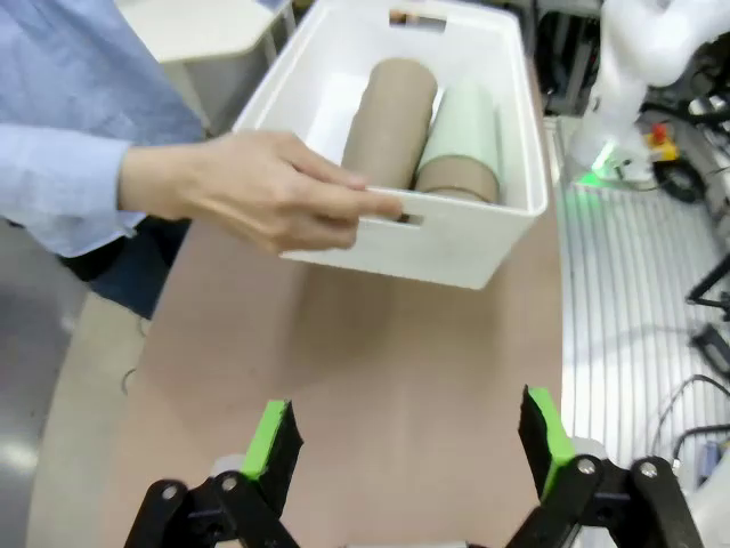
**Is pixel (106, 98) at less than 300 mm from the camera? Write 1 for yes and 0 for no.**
0

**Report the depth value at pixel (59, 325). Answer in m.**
1.639 m

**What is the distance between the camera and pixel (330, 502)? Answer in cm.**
44.8 cm

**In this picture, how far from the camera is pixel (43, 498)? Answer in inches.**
48.1 in

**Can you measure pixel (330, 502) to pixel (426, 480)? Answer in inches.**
4.7 in

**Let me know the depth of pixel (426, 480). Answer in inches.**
17.9 in

